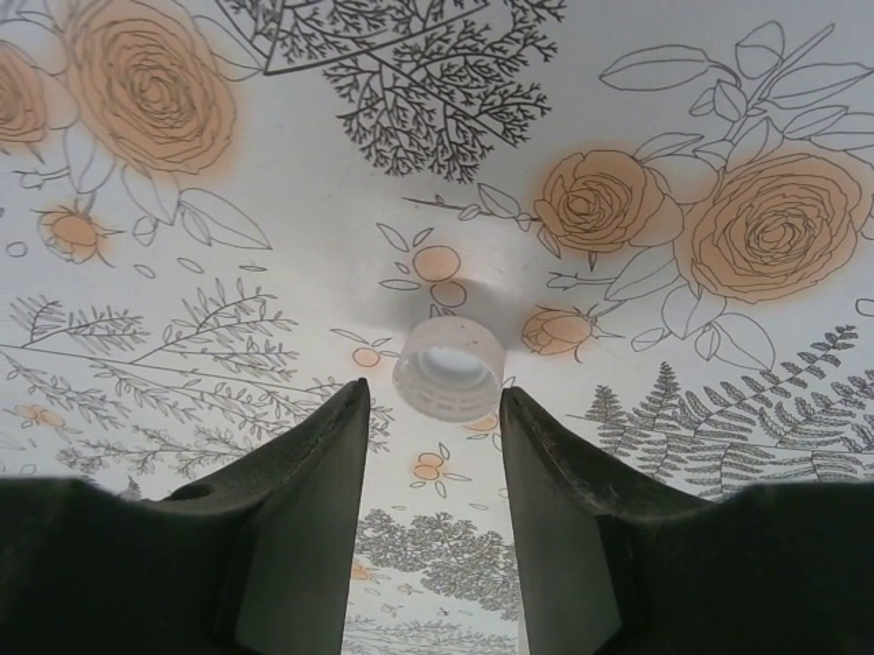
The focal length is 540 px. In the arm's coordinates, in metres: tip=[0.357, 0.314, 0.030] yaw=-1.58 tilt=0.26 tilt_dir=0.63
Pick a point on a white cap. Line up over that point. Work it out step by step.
White cap: at (451, 365)
Going straight down, the gripper lands at: (434, 389)
Offset right in the picture ≈ 0.004 m
Offset up in the picture ≈ 0.004 m
Picture right, in the arm's axes = (cos(yaw), sin(yaw)) = (cos(-1.58), sin(-1.58)) = (-0.009, -1.000)
Picture up, in the arm's axes = (-sin(yaw), cos(yaw)) = (1.000, -0.009)
Move = offset right × picture right + offset up × picture up = 0.004 × (-0.009, -1.000) + 0.004 × (1.000, -0.009) = (0.004, -0.004) m
Goal = tip + move = (0.357, 0.314) + (0.004, -0.004) = (0.361, 0.310) m
Distance to move = √(0.004² + (-0.004)²) = 0.006 m
Lined up to begin with (within 0.02 m)? 0.006 < 0.02, so yes
